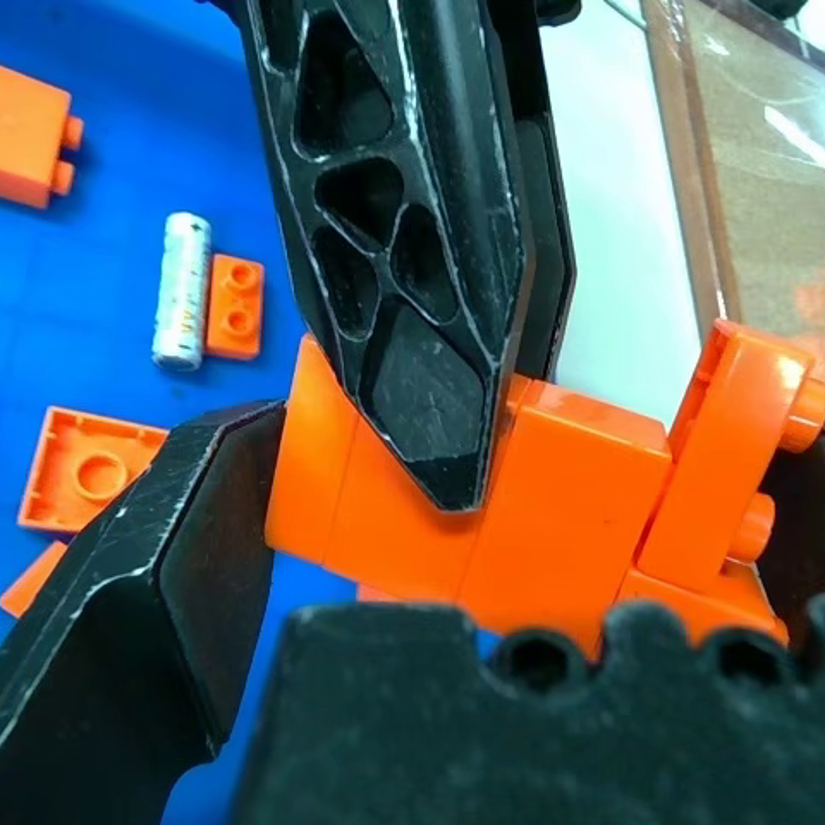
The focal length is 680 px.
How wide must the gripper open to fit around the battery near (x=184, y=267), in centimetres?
1.3 centimetres
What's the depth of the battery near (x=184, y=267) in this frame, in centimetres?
20.1 centimetres
